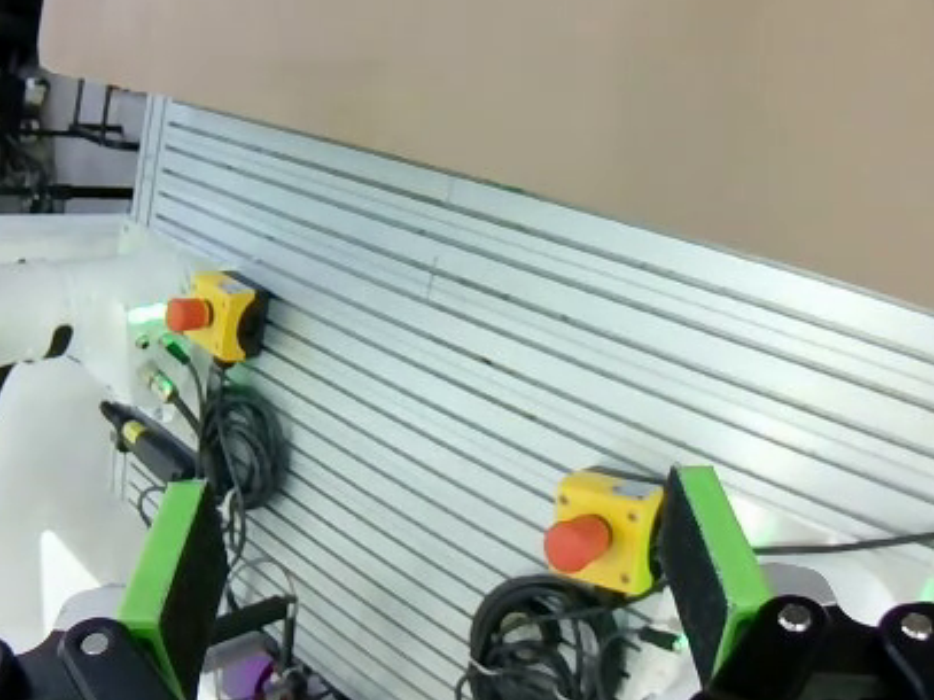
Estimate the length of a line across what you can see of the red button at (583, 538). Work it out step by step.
True size ≈ 4.7 cm
Opposite edges: (546, 557), (606, 528)
Size in the image = √((606 − 546)² + (557 − 528)²) = 67 px
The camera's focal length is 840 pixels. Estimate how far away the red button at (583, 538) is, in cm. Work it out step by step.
Distance from the camera = focal length × true size / size in the image = 840 × 4.7 / 67 = 58.9 cm
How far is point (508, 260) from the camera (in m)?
0.696
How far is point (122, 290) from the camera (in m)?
0.918
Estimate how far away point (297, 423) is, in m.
0.882
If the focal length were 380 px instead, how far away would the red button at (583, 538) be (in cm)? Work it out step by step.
Distance from the camera = focal length × true size / size in the image = 380 × 4.7 / 67 = 26.7 cm
